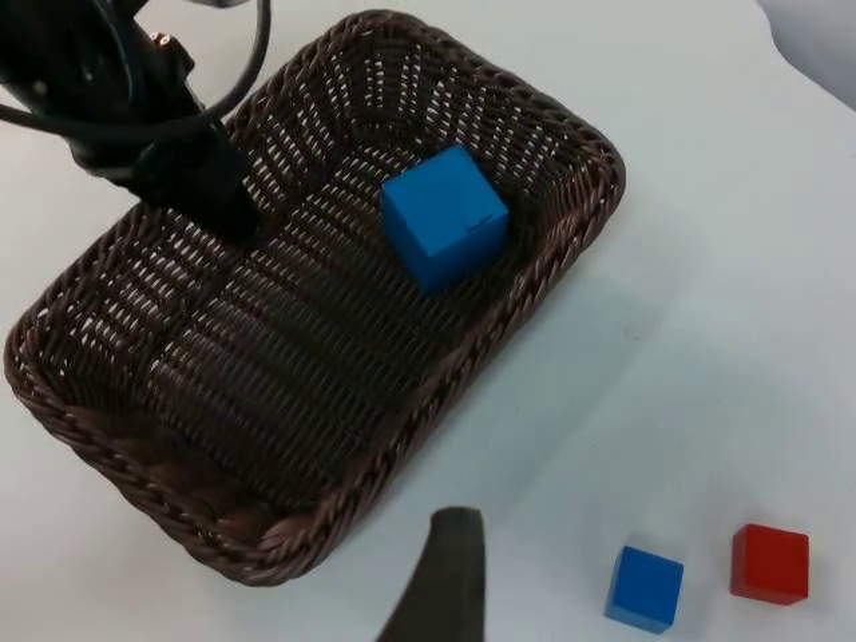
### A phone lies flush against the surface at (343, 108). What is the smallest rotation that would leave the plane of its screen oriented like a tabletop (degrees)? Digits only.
78

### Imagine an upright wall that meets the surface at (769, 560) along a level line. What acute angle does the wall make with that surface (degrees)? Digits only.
84

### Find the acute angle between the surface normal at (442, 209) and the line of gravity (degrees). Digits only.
0

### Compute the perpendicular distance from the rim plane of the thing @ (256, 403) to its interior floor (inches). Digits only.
3

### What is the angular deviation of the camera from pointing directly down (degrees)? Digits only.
28

